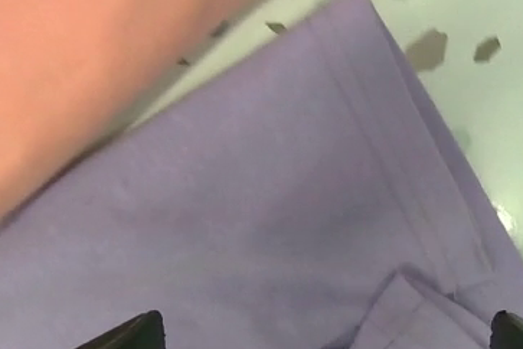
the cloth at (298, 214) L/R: left
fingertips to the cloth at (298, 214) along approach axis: 0.063 m
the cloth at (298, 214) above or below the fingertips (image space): above
